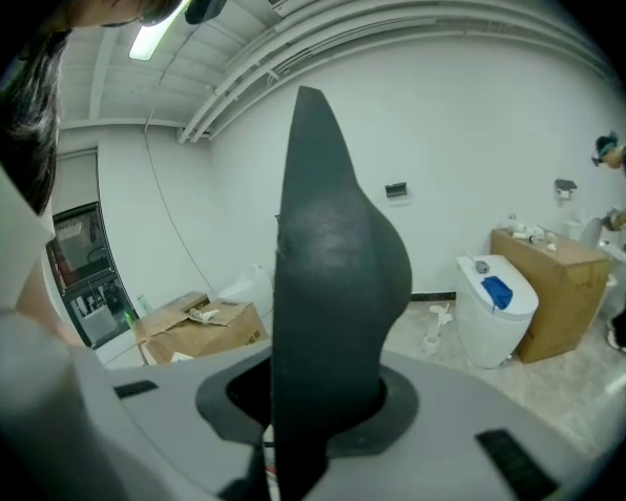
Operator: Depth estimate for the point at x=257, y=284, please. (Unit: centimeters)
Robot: The depth is 169.5 centimeters.
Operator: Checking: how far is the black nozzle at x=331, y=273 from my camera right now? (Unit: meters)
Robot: Roughly 0.063 meters from the viewpoint.
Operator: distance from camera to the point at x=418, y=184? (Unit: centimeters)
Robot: 110.0 centimeters, roughly.
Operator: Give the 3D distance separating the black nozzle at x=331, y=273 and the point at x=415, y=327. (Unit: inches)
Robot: It's about 56.0 inches.
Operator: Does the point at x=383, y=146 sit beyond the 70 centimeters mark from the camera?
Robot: yes
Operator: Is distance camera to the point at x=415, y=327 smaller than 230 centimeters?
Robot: yes
